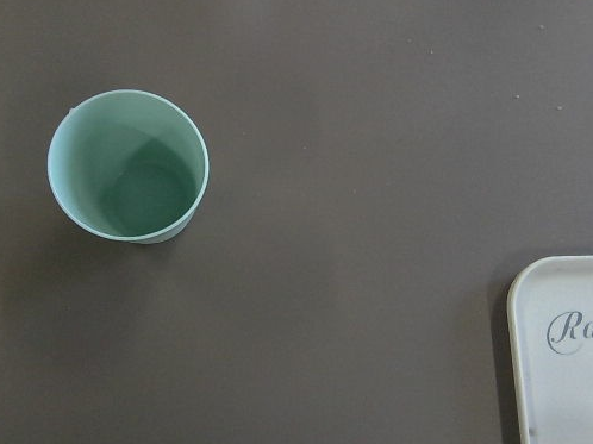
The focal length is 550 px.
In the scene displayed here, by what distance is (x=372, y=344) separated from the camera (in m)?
0.350

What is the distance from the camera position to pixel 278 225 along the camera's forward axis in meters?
0.355

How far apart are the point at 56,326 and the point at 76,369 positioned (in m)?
0.028

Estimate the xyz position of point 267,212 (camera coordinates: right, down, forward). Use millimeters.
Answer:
(-19, -6, 356)

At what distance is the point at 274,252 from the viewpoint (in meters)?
0.352

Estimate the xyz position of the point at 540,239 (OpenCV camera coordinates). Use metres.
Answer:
(0.163, 0.012, 0.379)

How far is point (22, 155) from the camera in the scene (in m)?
0.341

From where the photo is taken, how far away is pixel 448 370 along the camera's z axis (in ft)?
1.161

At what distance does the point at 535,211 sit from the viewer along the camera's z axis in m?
0.382

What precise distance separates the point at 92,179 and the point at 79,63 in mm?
88

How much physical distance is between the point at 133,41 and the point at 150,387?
22.3cm

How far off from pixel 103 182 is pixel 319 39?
174mm

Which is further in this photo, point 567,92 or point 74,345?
point 567,92

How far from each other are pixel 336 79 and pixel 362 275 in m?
0.134

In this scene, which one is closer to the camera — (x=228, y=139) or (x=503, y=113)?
(x=228, y=139)

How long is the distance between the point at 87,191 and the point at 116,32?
0.117 m

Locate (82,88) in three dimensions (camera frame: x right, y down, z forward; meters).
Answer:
(-0.138, -0.086, 0.354)

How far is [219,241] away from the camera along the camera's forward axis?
1.143 ft

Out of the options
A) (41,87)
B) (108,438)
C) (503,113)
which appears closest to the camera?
(108,438)

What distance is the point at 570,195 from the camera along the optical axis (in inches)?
15.26

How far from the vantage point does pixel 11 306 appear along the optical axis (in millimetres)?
324

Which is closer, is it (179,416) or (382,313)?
(179,416)

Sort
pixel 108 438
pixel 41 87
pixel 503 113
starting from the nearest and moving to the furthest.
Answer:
1. pixel 108 438
2. pixel 41 87
3. pixel 503 113
